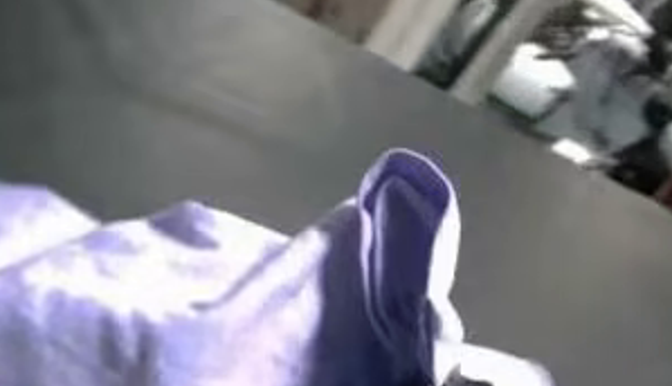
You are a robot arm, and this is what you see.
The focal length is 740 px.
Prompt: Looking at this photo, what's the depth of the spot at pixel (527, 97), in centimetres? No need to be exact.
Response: I'd say 300 centimetres.

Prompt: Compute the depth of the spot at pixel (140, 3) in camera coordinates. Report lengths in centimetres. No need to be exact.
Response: I'd say 49 centimetres.

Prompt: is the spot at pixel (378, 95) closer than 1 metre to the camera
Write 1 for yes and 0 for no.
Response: 1

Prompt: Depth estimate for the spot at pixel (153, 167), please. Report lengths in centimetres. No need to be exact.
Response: 38 centimetres.

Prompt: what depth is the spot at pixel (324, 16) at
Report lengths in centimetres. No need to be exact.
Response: That's 169 centimetres.

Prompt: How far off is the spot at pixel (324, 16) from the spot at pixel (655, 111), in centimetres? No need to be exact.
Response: Just about 112 centimetres.

